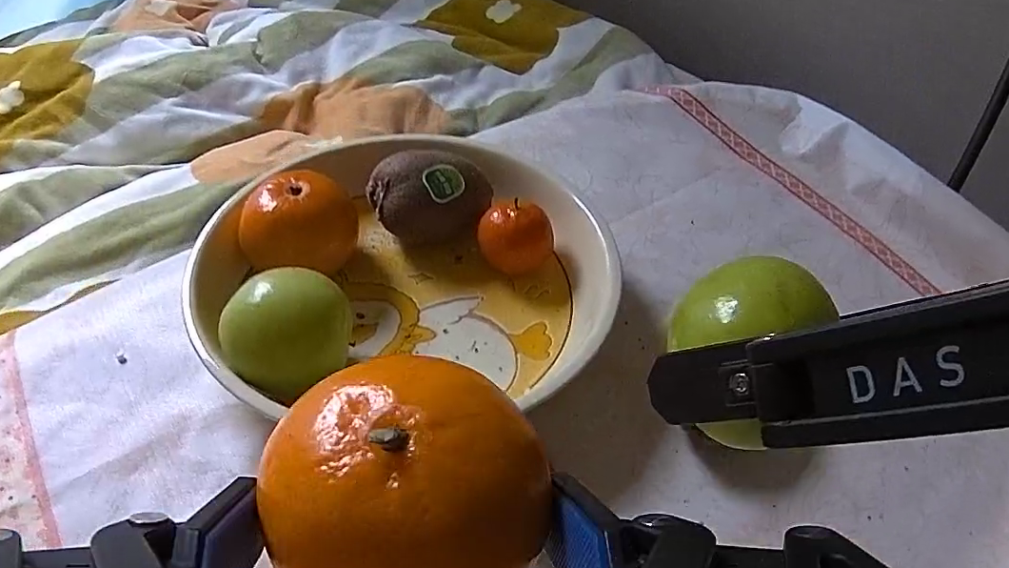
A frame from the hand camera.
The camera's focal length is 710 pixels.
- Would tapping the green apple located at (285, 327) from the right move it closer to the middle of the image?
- No
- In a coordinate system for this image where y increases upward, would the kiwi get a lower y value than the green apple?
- No
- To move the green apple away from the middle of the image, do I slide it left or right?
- Left
